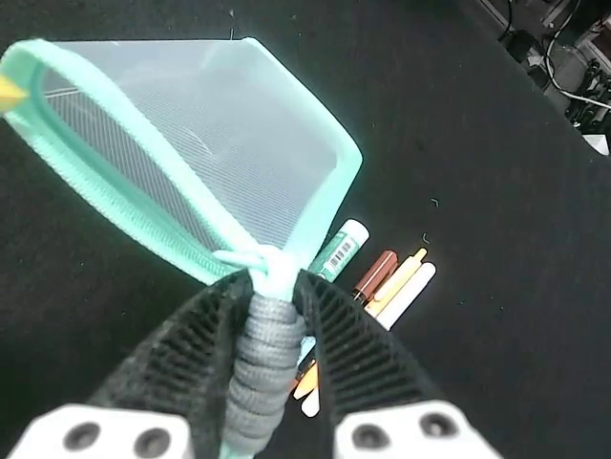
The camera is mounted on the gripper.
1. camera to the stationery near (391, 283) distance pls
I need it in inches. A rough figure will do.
12in
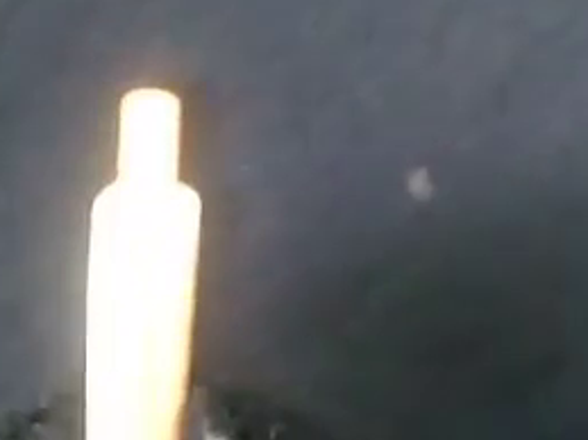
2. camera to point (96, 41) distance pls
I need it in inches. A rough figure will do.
4in
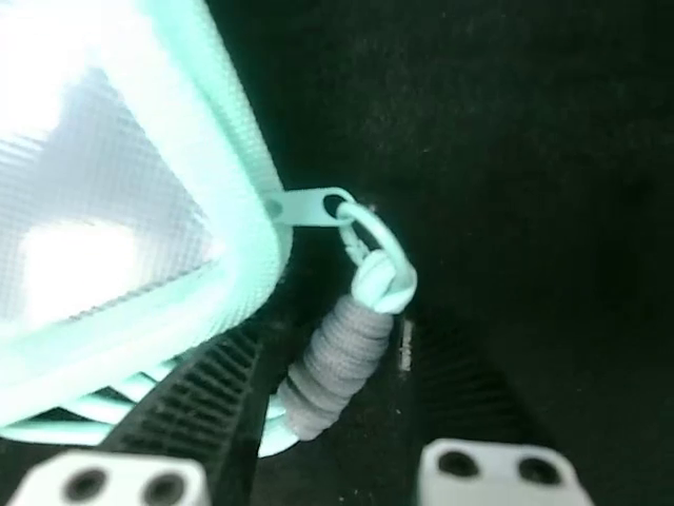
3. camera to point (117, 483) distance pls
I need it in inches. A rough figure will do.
3in
